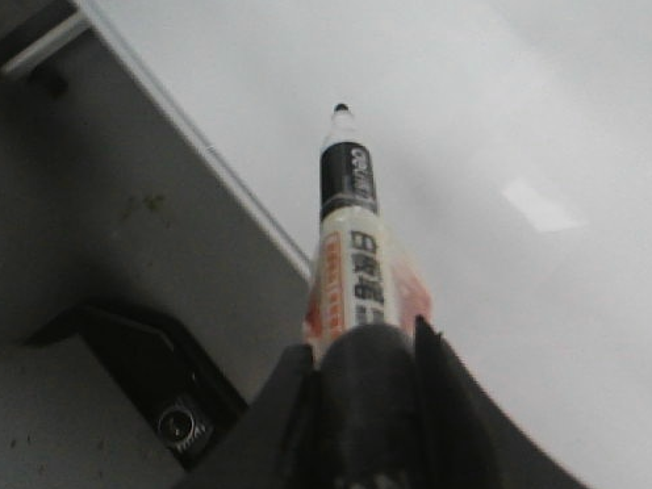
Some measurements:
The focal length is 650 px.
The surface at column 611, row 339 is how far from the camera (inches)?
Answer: The depth is 12.3 in.
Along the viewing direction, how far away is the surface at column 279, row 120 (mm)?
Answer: Looks like 406 mm.
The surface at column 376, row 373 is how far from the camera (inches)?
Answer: Roughly 3.9 in.
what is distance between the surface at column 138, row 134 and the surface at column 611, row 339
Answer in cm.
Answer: Looks like 100.8 cm.
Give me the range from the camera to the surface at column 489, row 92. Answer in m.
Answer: Maybe 0.301 m.
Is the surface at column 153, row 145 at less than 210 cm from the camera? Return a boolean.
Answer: True
